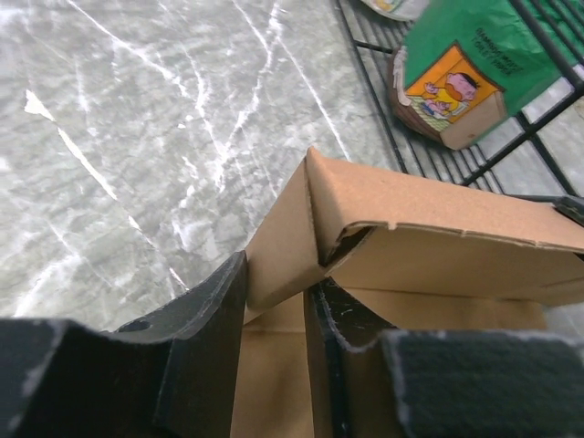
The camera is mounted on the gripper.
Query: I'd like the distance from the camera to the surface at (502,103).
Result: 26.4 cm
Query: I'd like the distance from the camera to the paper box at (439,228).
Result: 8.2 cm
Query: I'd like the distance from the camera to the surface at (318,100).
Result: 31.8 cm
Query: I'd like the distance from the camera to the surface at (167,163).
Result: 23.7 cm
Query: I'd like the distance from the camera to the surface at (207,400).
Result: 7.5 cm
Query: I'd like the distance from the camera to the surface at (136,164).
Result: 23.0 cm
